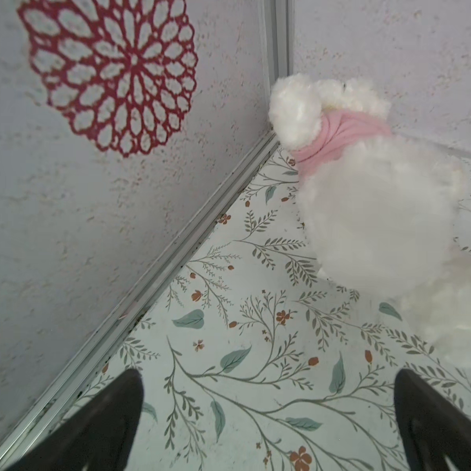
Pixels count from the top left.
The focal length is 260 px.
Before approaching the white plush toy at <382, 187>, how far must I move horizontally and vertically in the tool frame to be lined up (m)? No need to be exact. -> 0.05m right, 0.05m up.
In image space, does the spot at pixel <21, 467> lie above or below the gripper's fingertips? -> Below.
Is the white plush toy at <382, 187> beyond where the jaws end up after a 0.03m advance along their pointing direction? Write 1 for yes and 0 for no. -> 1
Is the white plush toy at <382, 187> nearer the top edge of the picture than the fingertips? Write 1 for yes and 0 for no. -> 1.
